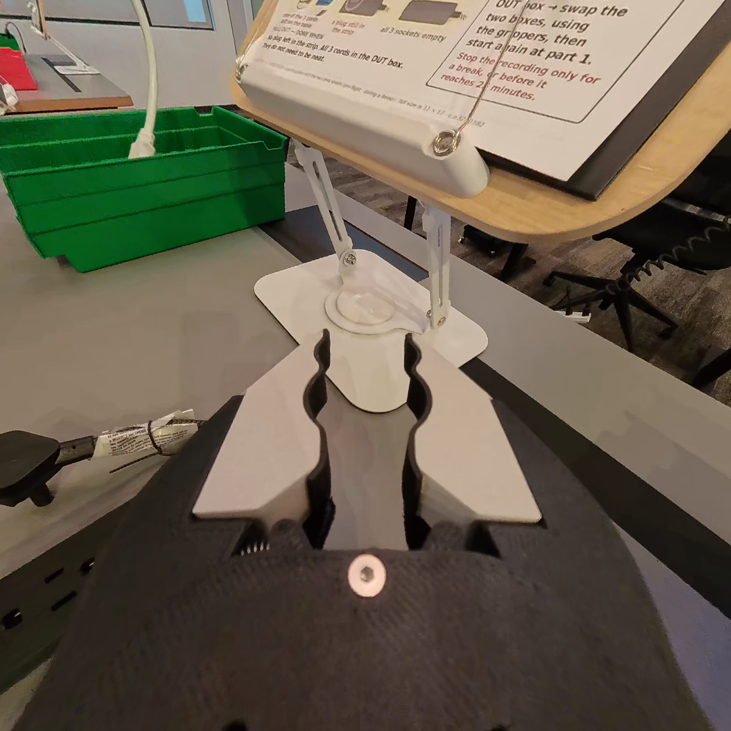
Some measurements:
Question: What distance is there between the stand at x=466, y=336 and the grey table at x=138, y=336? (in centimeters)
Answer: 31.7 centimeters.

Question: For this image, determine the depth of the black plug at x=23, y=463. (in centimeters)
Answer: 16.5 centimeters.

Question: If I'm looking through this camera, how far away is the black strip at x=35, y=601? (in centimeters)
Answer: 13.9 centimeters.

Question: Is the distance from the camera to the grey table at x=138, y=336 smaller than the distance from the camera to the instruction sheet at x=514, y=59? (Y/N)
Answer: N.

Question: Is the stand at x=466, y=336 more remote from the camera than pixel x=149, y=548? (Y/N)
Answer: Y.

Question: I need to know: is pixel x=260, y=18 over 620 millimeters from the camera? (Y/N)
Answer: N.

